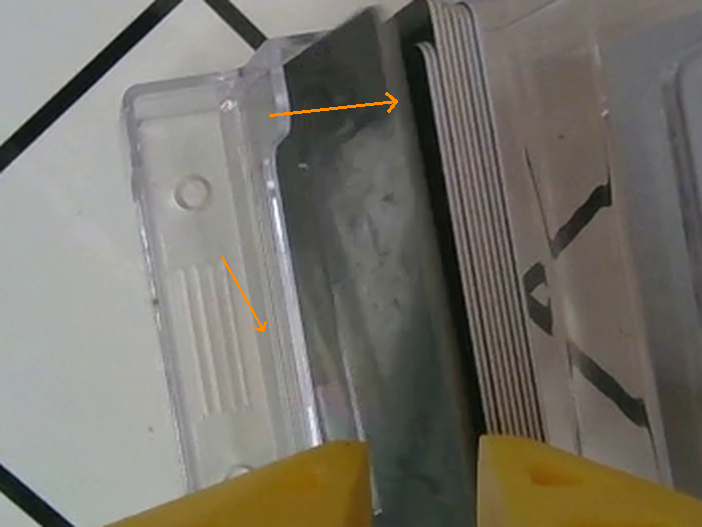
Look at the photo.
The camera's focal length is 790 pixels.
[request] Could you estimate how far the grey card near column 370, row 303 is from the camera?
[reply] roughly 11.0cm
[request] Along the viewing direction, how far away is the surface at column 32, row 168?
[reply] roughly 16.4cm
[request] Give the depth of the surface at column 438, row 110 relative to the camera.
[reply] roughly 9.4cm
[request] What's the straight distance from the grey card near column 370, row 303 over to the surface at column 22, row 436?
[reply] roughly 9.4cm
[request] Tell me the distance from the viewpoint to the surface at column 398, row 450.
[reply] roughly 11.1cm
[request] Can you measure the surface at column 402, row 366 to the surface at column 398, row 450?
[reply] roughly 1.3cm
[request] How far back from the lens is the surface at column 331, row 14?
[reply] roughly 17.0cm
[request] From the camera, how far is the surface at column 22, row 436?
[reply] roughly 16.7cm
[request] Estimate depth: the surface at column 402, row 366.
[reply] roughly 10.6cm
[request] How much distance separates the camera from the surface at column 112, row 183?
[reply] roughly 16.6cm
